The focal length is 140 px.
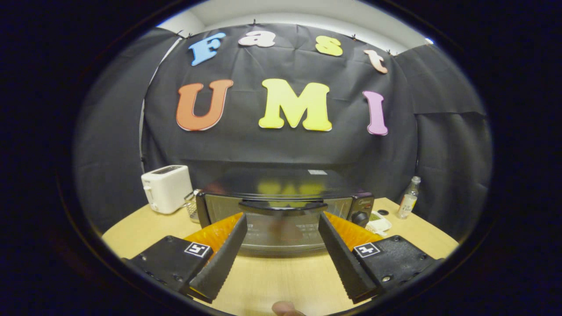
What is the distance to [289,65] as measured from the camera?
23.04 inches

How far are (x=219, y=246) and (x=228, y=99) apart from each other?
67.3 cm

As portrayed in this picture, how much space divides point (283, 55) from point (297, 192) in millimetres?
808

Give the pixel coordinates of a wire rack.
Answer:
(191, 208)

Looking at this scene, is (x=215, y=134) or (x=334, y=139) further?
(x=334, y=139)

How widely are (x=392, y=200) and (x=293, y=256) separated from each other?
0.82m

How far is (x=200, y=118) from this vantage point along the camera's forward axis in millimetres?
560

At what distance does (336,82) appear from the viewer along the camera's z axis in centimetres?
61.5

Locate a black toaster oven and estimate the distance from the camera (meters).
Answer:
(285, 206), 0.189 meters

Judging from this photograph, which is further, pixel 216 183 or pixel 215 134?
pixel 215 134

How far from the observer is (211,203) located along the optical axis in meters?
0.20

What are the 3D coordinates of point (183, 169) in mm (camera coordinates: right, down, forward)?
(-409, 42, 459)

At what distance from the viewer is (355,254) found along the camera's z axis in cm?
6.0

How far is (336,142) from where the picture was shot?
2.067 feet

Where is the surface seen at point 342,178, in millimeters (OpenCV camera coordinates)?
(147, 52, 338)

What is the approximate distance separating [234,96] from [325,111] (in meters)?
0.44

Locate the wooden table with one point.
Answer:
(272, 281)

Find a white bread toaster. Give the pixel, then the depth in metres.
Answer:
(167, 188), 0.341 metres

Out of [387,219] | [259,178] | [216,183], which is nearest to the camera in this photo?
[216,183]

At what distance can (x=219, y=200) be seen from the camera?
20.4 centimetres

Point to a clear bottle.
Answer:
[408, 198]

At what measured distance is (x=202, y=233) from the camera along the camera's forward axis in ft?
0.29
